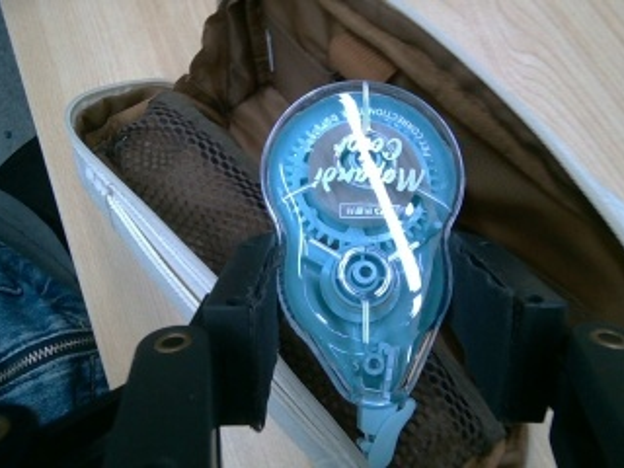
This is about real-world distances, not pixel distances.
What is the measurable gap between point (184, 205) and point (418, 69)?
0.10 m

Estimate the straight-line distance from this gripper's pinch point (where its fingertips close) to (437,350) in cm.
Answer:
6.3

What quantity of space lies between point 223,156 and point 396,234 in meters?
0.11

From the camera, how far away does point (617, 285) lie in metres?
0.12

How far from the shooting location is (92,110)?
174 millimetres

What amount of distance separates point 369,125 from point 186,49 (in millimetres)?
209

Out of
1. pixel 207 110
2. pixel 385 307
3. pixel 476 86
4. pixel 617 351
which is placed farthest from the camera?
pixel 207 110

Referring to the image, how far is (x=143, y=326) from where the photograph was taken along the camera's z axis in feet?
0.74

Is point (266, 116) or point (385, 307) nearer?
point (385, 307)

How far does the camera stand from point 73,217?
0.790ft

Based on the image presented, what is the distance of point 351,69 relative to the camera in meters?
0.15

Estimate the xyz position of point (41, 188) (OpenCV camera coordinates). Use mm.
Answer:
(-197, -34, 316)

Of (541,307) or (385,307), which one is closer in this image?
(541,307)

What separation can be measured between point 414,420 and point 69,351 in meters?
0.20

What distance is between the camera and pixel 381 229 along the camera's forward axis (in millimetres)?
87

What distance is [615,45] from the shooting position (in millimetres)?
232

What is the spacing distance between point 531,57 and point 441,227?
203mm

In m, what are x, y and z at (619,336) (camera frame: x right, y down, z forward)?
(0.047, 0.016, 0.063)

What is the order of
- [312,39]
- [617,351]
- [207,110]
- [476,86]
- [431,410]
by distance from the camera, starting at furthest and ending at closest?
[207,110] → [312,39] → [431,410] → [476,86] → [617,351]

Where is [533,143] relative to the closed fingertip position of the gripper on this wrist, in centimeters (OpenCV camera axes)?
(4.8, -3.1, 0.1)

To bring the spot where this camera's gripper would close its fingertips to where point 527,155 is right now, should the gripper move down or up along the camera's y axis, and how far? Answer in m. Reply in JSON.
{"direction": "up", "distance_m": 0.029}

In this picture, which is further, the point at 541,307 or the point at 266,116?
the point at 266,116

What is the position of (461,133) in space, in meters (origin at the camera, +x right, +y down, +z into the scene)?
(0.049, -0.033, 0.138)

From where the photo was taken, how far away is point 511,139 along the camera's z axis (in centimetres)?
12.1

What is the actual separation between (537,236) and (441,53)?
66mm

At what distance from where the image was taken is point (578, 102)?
0.745 ft

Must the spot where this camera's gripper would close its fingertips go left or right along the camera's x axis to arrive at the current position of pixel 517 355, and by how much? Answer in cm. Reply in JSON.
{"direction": "right", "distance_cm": 2.0}
